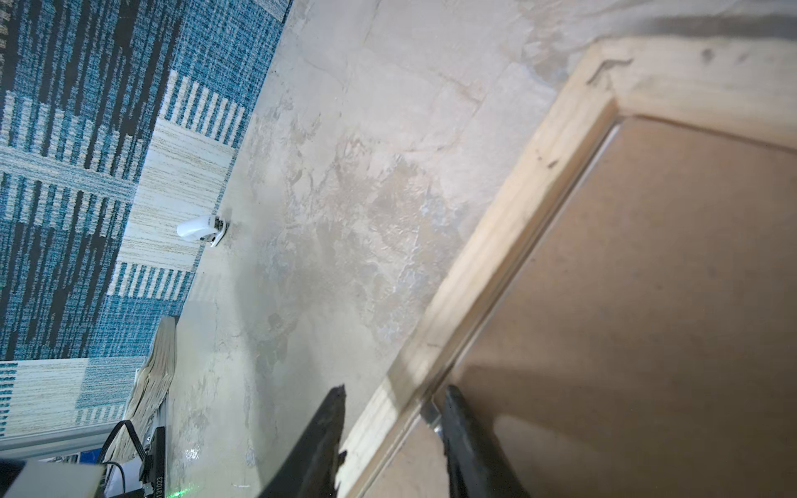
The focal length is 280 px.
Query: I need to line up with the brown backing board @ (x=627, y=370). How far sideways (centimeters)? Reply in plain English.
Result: I'd say 6.1 centimeters right.
